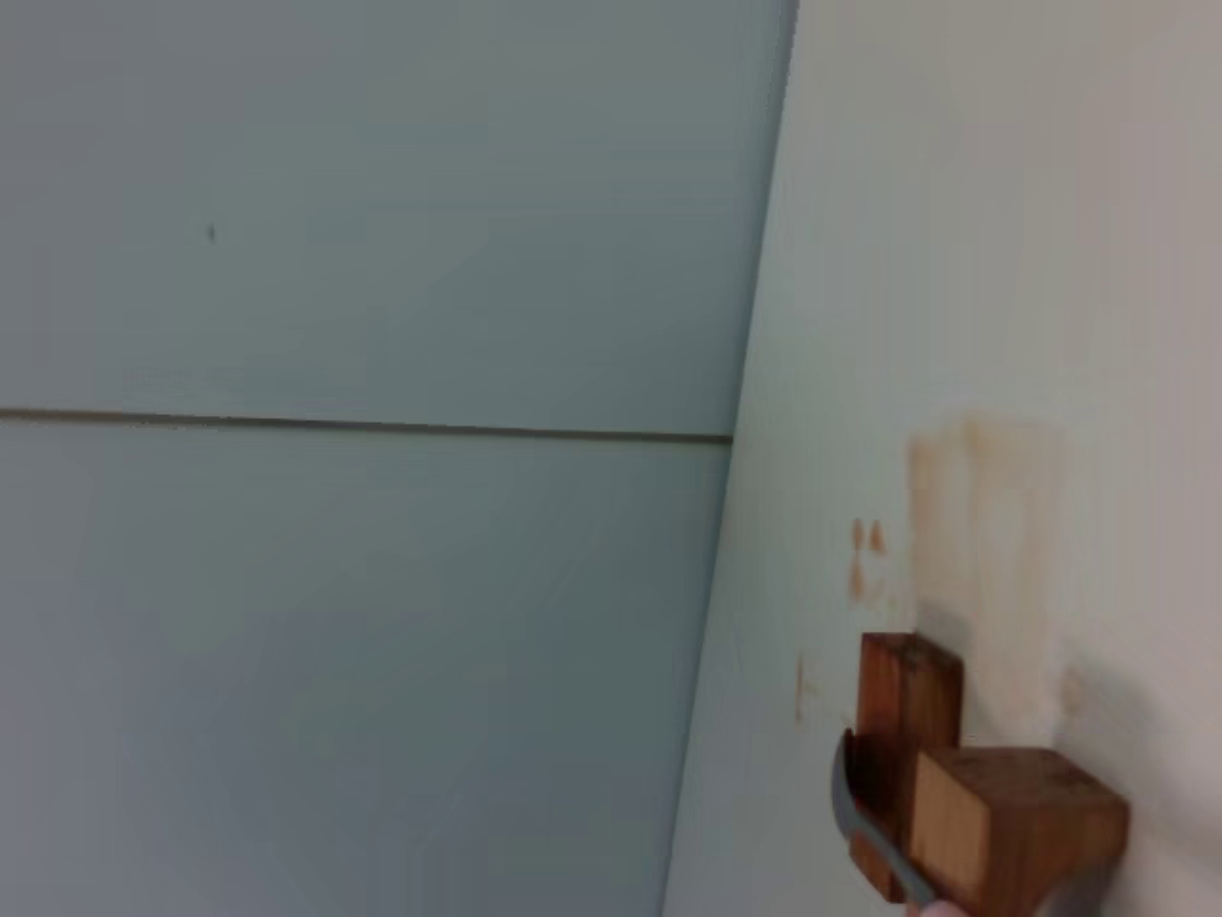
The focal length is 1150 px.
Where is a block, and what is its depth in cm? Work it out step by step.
Pixel: (1007, 820)
Edges: (911, 832), (1127, 832)
Span in the image = 1127 - 911 = 216 px
Actual span ≈ 4.1 cm
Depth = focal length × actual span / span in the image = 1150 × 4.1 / 216 = 21.8 cm
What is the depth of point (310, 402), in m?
0.485
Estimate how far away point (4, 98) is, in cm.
43.4
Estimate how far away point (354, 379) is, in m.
0.485
